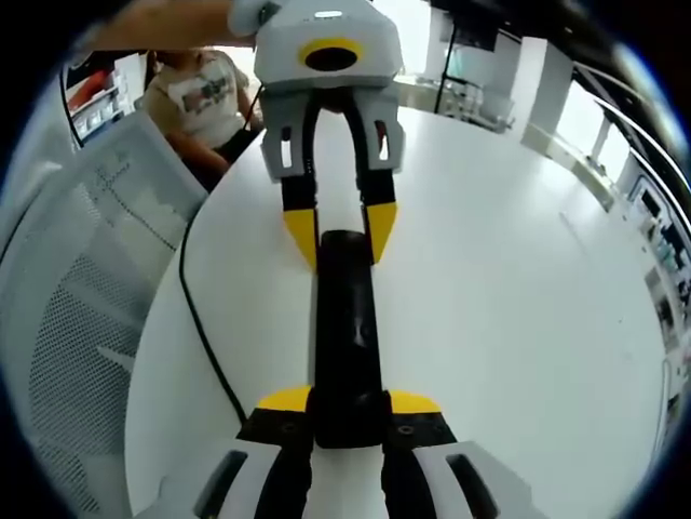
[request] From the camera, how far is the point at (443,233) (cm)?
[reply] around 20.7 cm
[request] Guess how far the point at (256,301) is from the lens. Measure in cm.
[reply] around 15.7 cm
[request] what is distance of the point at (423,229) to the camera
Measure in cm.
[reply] around 20.8 cm
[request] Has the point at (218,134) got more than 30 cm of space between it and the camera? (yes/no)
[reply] yes
